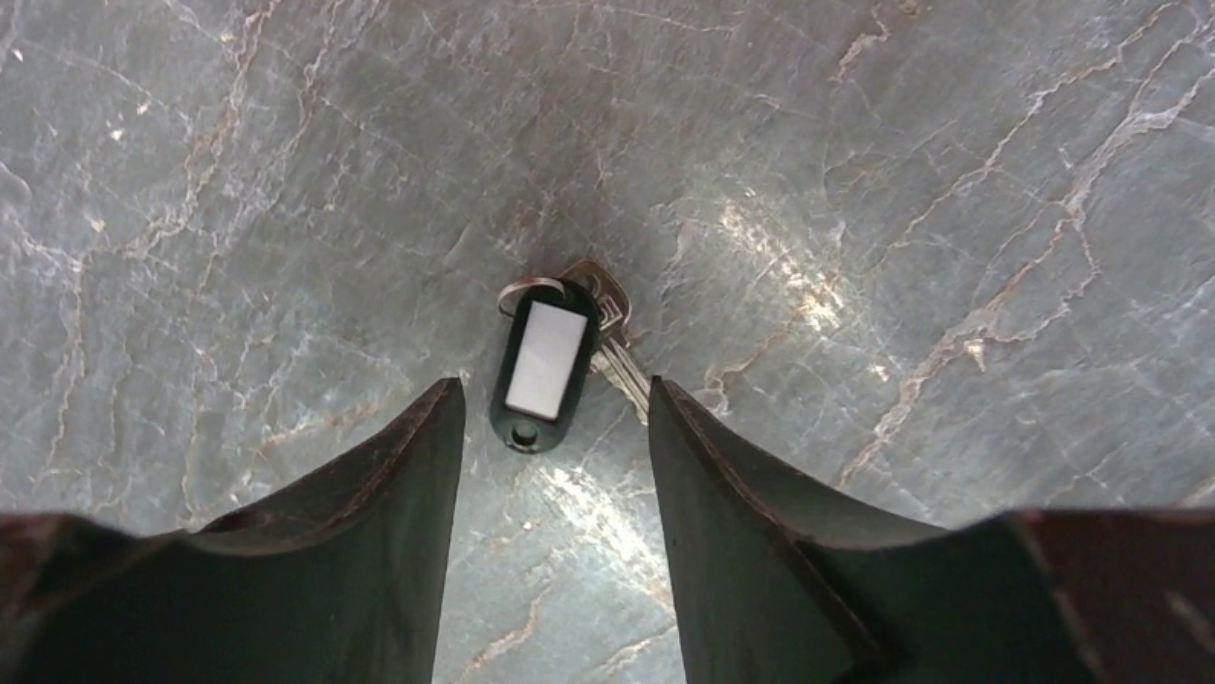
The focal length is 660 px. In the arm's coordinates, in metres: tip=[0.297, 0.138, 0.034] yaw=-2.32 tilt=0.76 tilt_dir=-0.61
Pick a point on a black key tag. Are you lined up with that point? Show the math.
Black key tag: pixel (556, 316)
Spot straight below the gripper: (568, 375)
Error right in the image ≈ -0.003 m
Error up in the image ≈ 0.015 m
Image right, in the arm's axes = (cos(yaw), sin(yaw)) = (cos(-2.32), sin(-2.32)) = (-0.681, -0.732)
Image up, in the arm's axes = (-sin(yaw), cos(yaw)) = (0.732, -0.681)
Move = error right × image right + error up × image up = -0.003 × (-0.681, -0.732) + 0.015 × (0.732, -0.681) = (0.013, -0.008) m
New position = tip + move = (0.297, 0.138) + (0.013, -0.008) = (0.310, 0.130) m
Distance to move = √(0.013² + (-0.008)²) = 0.015 m
Lined up (within 0.02 m)? 0.015 < 0.02, so yes
